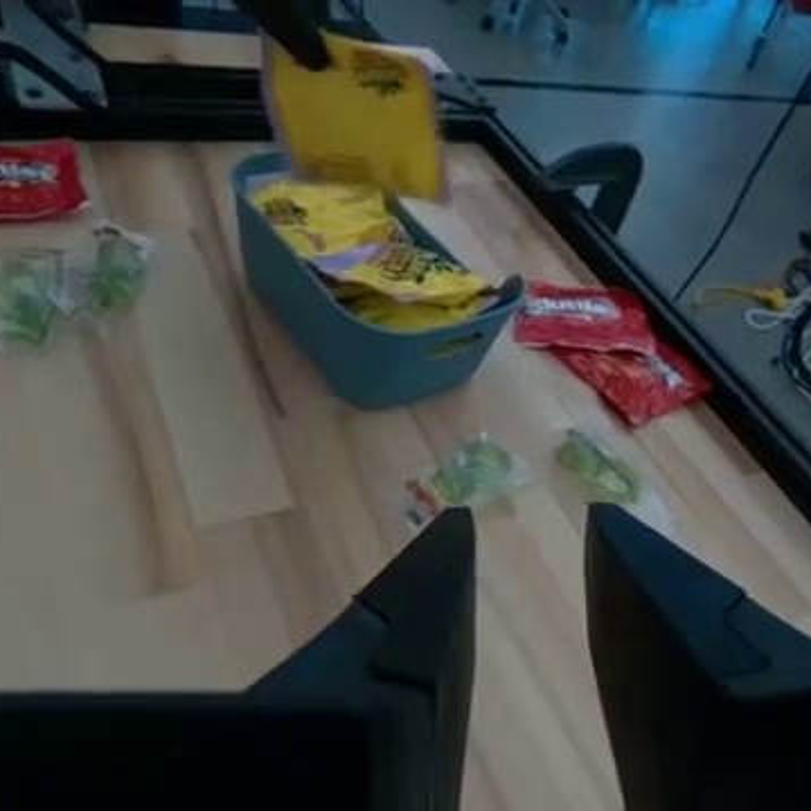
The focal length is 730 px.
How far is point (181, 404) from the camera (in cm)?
33.5
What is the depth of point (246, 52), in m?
0.589
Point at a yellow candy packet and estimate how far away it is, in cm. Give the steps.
Pixel: (357, 113)
Endpoints: (266, 94), (437, 128)
Span in the image = √((437 - 266)² + (128 - 94)²) = 174 px
Physical span ≈ 6.7 cm
Depth = focal length · physical span / span in the image = 730 · 6.7 / 174 = 28.1 cm
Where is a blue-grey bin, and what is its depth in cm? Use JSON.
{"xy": [368, 339], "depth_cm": 31.8}
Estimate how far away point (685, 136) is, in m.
3.087
